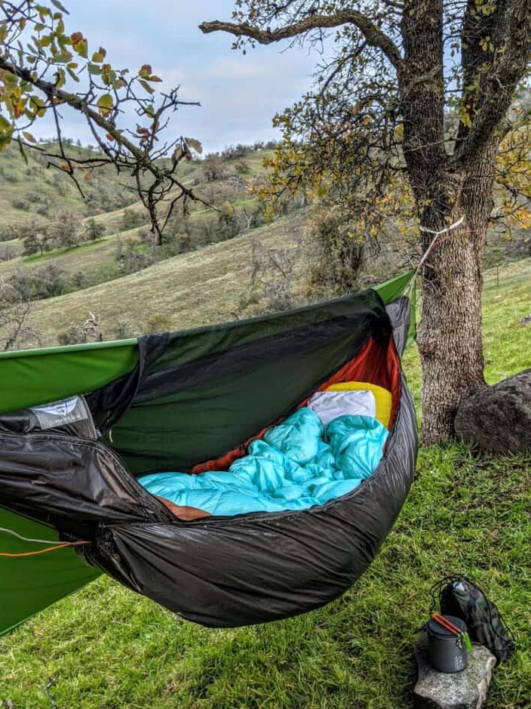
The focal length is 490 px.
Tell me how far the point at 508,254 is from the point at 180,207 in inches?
718

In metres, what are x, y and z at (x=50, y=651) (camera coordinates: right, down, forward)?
(-1.12, 1.54, 2.51)

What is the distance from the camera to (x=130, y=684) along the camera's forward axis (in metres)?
2.17

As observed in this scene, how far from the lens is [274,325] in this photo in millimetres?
2303

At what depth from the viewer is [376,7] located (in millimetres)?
3405

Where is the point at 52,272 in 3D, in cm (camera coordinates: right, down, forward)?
(-1229, -473, 2825)

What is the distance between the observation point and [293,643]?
2.16m

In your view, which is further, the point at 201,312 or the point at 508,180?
the point at 201,312

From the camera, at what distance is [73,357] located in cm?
162

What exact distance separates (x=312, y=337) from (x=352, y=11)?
191 centimetres

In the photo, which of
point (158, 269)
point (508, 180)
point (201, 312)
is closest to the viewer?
point (508, 180)

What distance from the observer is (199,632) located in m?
2.40

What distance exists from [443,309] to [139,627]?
2.54 m

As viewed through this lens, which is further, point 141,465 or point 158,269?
point 158,269

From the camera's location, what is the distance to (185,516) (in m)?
1.76

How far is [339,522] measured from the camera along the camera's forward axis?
1.69m

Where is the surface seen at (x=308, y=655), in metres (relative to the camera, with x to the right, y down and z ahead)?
(0.18, 1.27, 2.06)

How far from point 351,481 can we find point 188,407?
870 mm

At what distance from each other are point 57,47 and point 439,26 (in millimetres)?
2675

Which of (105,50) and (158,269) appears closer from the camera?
(105,50)

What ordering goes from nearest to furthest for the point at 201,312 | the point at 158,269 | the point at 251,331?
the point at 251,331
the point at 201,312
the point at 158,269

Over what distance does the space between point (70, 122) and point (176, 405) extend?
138 centimetres

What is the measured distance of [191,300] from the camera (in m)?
20.5
